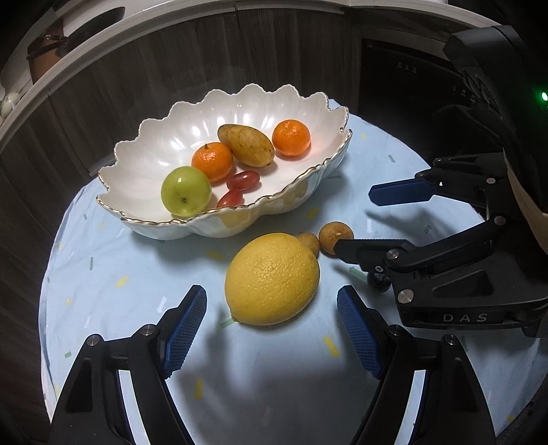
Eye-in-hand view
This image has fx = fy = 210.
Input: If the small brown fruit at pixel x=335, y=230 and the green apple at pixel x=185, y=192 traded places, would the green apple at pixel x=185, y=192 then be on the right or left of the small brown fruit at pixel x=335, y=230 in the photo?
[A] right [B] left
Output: A
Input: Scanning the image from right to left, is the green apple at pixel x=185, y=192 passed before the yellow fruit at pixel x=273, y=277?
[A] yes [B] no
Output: B
